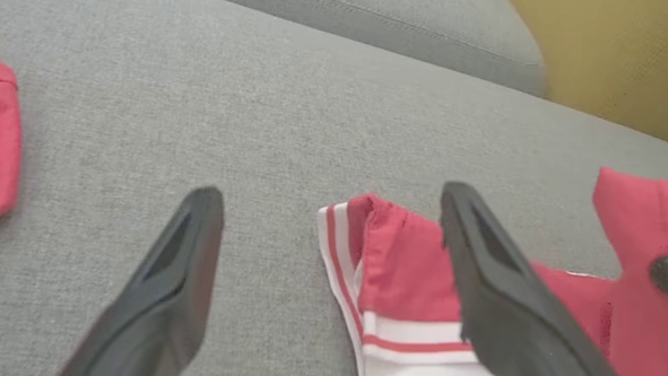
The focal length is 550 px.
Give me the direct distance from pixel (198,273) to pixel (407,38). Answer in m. As the crow flies, pixel (198,273) to pixel (407,38) is 0.598 m.
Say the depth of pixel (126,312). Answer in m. In camera coordinates, pixel (126,312) has a depth of 0.077 m.
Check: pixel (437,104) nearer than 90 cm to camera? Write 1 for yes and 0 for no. 1
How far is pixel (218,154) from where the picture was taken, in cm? The z-distance from the camera to pixel (218,154) is 28.0 cm.
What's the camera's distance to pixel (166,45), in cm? Pixel (166,45) appears at a camera distance of 33.3 cm.
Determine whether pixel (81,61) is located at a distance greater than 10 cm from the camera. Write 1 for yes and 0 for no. 1
